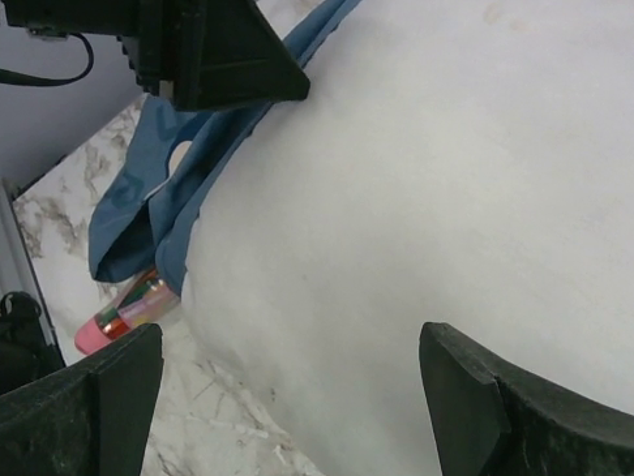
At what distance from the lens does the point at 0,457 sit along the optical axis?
6.8 cm

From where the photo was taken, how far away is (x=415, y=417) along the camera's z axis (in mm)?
199

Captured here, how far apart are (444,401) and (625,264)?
0.341 ft

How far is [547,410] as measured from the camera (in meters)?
0.080

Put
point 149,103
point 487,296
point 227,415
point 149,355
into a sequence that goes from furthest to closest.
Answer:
point 149,103
point 227,415
point 487,296
point 149,355

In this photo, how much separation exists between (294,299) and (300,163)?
70mm

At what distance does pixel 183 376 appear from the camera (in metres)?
0.506

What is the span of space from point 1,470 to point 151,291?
461mm

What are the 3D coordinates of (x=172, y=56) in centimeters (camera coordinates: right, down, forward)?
(-6.8, -8.5, 24.6)

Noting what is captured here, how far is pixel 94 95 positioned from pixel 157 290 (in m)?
0.330

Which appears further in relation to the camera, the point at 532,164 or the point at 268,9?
the point at 268,9

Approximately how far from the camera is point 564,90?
8.55 inches

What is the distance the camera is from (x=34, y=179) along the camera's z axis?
73.1 cm

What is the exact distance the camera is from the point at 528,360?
0.599 ft

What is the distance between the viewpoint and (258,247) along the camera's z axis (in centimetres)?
27.0

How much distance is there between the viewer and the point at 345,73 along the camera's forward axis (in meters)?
0.275

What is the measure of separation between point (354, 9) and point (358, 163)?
0.116 meters

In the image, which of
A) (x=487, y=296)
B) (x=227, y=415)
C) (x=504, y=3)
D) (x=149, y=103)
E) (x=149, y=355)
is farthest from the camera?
(x=149, y=103)

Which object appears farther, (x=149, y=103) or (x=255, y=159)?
(x=149, y=103)

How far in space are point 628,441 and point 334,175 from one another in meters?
0.199

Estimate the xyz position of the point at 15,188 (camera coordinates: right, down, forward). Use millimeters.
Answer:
(-424, -69, 719)

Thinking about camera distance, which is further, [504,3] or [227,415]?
[227,415]

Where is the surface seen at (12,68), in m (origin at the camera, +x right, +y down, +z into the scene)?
(-0.360, -0.200, 0.611)
